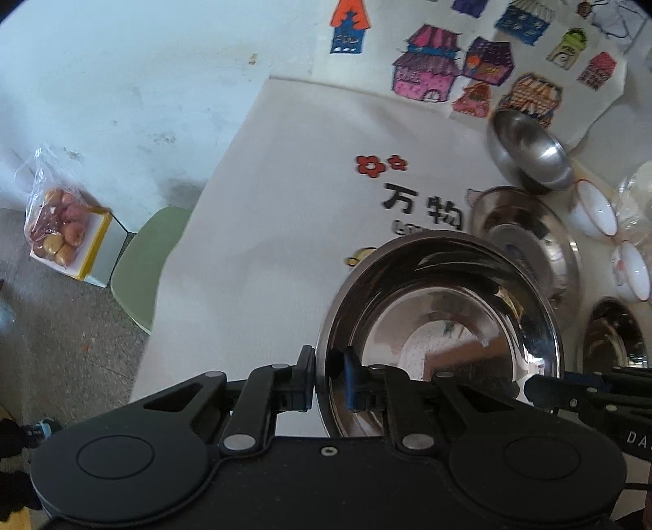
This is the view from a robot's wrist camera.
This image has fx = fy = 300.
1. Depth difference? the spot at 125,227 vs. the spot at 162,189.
9.8 inches
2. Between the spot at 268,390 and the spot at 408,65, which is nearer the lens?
the spot at 268,390
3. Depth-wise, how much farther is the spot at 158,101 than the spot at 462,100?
2.8 inches
